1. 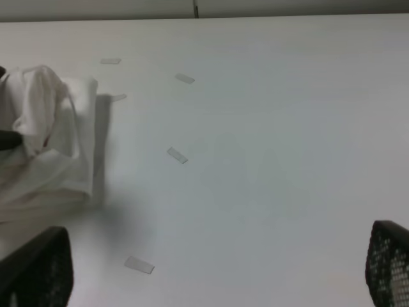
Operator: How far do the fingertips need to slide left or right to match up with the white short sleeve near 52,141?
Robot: 15.3 centimetres to the left.
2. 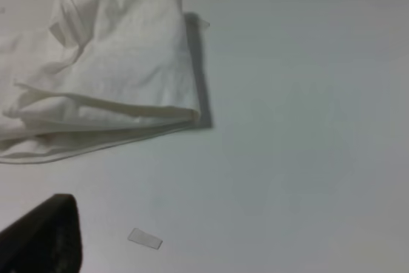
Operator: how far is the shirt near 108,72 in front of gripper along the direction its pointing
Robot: Approx. 34.2 centimetres.
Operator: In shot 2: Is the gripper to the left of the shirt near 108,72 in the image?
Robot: No.
